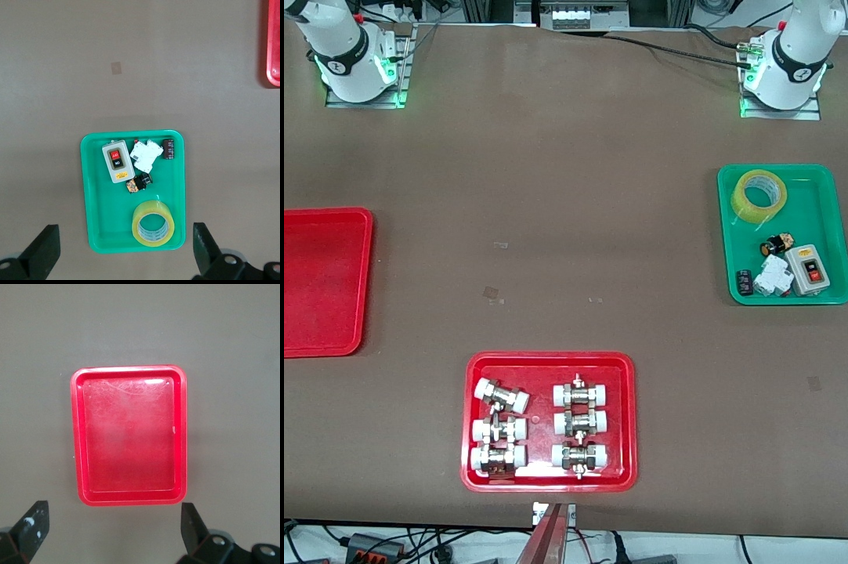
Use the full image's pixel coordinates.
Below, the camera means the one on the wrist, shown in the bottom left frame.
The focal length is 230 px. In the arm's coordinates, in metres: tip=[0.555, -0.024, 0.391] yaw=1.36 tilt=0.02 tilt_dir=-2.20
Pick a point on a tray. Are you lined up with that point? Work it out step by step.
Tray: at (129, 436)
Going straight down, the gripper lands at: (129, 432)
Offset right in the picture ≈ 0.000 m
Offset up in the picture ≈ -0.012 m
Picture right, in the arm's axes = (cos(yaw), sin(yaw)) = (cos(1.36), sin(1.36)) = (0.209, 0.978)
Picture up, in the arm's axes = (-sin(yaw), cos(yaw)) = (-0.978, 0.209)
Move = offset right × picture right + offset up × picture up = 0.000 × (0.209, 0.978) + (-0.012) × (-0.978, 0.209) = (0.012, -0.003) m
Goal = tip + move = (0.555, -0.024) + (0.012, -0.003) = (0.567, -0.027) m
Distance to move = √(0.012² + (-0.003)²) = 0.012 m
Lined up (within 0.02 m)? 0.012 < 0.02, so yes
